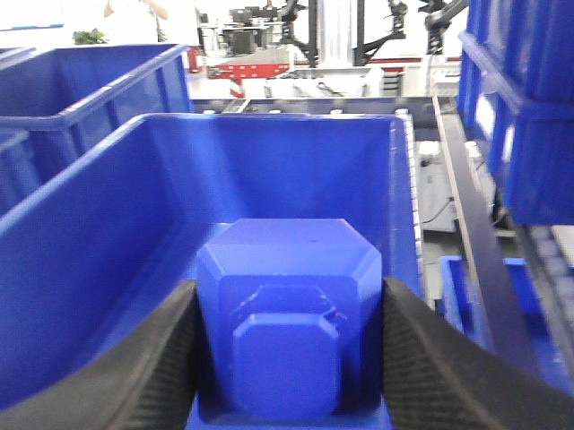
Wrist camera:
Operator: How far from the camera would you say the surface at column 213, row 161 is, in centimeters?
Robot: 61.3 cm
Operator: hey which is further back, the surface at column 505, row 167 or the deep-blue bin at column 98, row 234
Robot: the surface at column 505, row 167
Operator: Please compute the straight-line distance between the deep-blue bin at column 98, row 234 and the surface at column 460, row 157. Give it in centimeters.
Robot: 56.6 cm
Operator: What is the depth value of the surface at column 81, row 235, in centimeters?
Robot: 47.7 cm
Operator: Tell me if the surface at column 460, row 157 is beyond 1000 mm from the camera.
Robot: no
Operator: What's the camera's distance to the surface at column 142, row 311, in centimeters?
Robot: 52.2 cm
